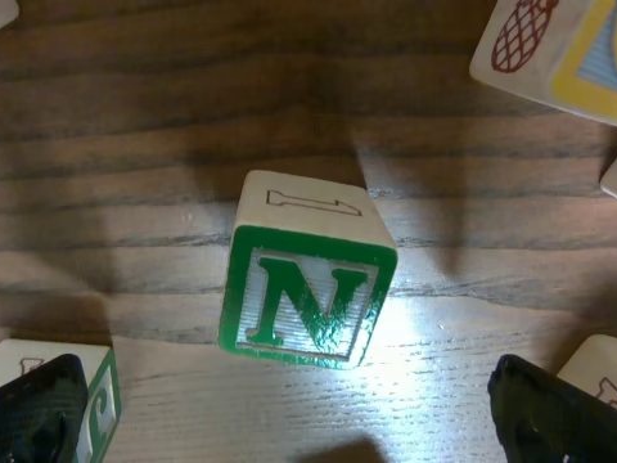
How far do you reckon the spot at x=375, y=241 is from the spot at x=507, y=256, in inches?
2.1 inches

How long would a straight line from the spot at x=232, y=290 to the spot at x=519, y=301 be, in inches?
3.3 inches

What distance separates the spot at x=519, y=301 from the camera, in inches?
4.6 inches

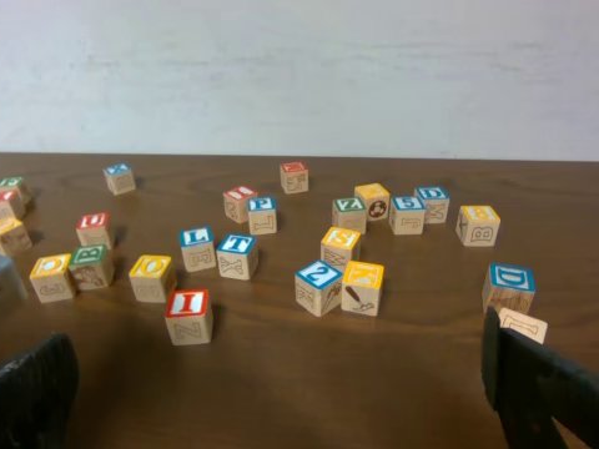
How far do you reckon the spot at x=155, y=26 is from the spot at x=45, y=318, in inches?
16.2 inches

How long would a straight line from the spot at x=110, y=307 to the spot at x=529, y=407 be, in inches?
13.4 inches

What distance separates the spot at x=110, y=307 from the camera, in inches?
13.6 inches

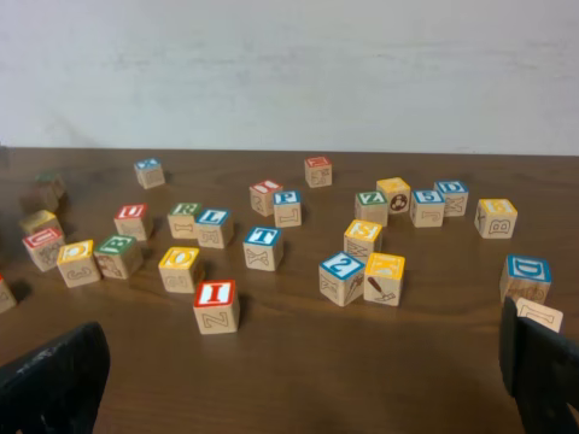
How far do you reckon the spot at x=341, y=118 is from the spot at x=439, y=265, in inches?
11.9 inches

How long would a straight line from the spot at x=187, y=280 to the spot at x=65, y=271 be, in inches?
4.7 inches

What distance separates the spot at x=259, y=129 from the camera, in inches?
24.5 inches

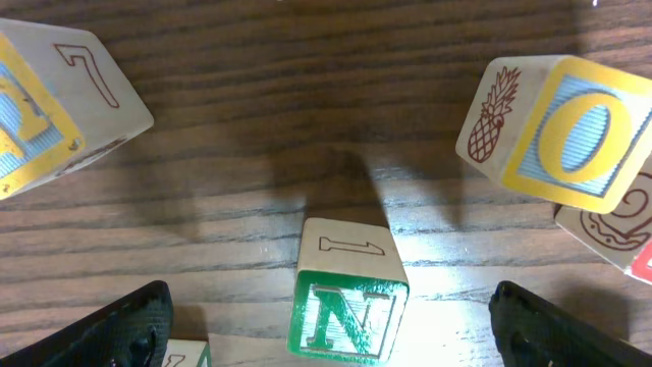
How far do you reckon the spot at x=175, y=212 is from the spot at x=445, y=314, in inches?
4.1 inches

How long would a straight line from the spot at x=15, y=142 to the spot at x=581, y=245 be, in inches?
6.5 inches

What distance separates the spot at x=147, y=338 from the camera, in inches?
3.4 inches

